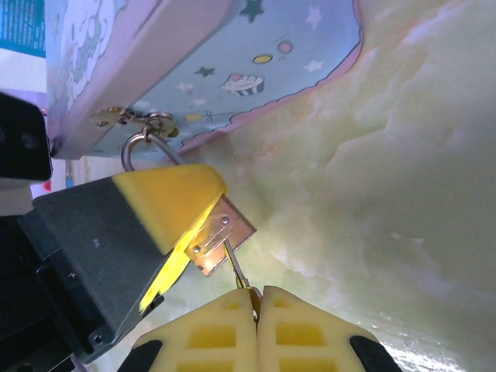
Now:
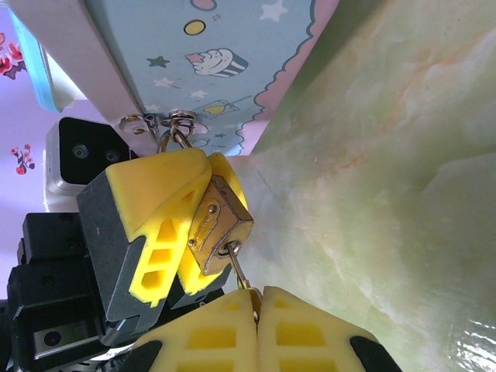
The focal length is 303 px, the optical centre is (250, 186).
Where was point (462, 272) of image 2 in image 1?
[355, 221]
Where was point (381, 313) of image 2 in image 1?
[295, 272]
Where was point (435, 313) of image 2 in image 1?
[337, 258]
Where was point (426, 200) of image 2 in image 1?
[329, 172]
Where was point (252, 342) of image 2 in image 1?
on the gripper
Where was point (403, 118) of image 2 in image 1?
[311, 112]
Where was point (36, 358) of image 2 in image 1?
out of view
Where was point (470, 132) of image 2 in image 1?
[358, 119]
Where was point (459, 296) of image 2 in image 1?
[354, 240]
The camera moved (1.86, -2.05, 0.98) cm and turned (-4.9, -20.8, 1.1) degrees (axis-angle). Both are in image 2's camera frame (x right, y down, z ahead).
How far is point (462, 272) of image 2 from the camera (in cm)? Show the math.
In image 1: (355, 221)
Lens distortion: small
With the camera's turn undone = (355, 221) rotated by (4.9, 20.8, -1.1) degrees = (503, 196)
Disparity in y = 196 - 272 = -76 px
Pixels from centre = 196 - 186 = 10 px
Depth = (focal length * move down - pixels from centre * move ahead) / disparity = (303 * (-2.05) - 10 * 0.98) / (-76) = (-621.15 - 9.8) / (-76) = -630.95 / (-76) = 8.3 cm
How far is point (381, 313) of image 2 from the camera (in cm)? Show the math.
In image 1: (295, 272)
Lens distortion: small
With the camera's turn undone = (295, 272) rotated by (4.9, 20.8, -1.1) degrees = (419, 252)
Disparity in y = 252 - 313 = -61 px
Pixels from centre = 252 - 186 = 66 px
Depth = (focal length * move down - pixels from centre * move ahead) / disparity = (303 * (-2.05) - 66 * 0.98) / (-61) = (-621.15 - 64.68) / (-61) = -685.83 / (-61) = 11.2 cm
